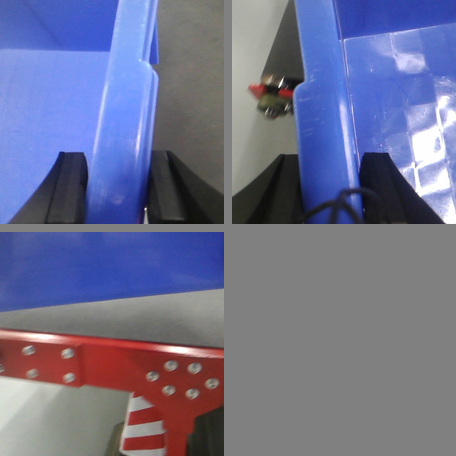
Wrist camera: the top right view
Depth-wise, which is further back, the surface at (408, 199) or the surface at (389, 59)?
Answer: the surface at (389, 59)
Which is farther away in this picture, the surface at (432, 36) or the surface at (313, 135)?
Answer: the surface at (432, 36)
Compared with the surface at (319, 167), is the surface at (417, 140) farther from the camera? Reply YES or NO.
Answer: YES
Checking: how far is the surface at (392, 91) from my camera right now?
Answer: 26.8 cm
